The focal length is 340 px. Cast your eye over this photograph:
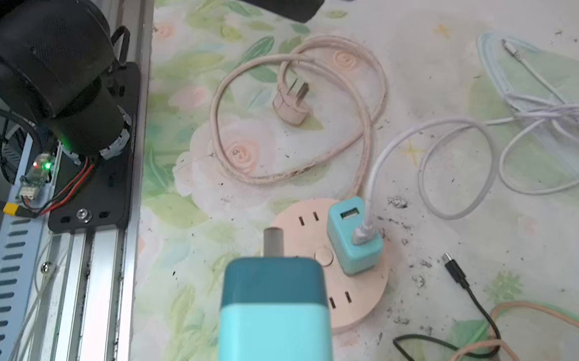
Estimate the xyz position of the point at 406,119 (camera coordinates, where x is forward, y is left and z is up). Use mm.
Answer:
(372, -124, 59)

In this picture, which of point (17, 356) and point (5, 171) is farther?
point (5, 171)

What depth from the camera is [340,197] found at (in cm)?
32.4

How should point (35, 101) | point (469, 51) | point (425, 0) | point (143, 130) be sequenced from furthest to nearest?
point (425, 0) → point (469, 51) → point (143, 130) → point (35, 101)

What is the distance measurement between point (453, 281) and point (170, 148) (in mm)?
291

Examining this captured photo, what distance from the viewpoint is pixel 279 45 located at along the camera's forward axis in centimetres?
42.9

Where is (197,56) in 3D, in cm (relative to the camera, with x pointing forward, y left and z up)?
(41.8, 11.4, 14.1)

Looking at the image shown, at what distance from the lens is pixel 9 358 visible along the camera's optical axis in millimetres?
245

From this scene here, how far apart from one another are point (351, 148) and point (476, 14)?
0.267 m

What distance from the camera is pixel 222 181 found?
33.2 cm

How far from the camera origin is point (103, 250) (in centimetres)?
29.6

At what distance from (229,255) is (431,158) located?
218mm

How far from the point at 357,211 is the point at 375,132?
0.153 meters

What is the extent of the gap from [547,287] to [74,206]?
16.52 inches

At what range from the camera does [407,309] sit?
0.274 metres

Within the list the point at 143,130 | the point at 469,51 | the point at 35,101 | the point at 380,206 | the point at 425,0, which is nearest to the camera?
the point at 35,101

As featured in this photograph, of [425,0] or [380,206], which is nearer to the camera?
[380,206]

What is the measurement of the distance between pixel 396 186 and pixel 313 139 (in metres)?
0.094

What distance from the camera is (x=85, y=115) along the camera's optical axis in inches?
11.01

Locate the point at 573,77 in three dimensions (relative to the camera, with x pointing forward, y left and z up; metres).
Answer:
(0.405, -0.321, 0.109)

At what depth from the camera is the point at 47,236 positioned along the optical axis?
30.0 centimetres

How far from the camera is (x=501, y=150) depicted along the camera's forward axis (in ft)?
1.161
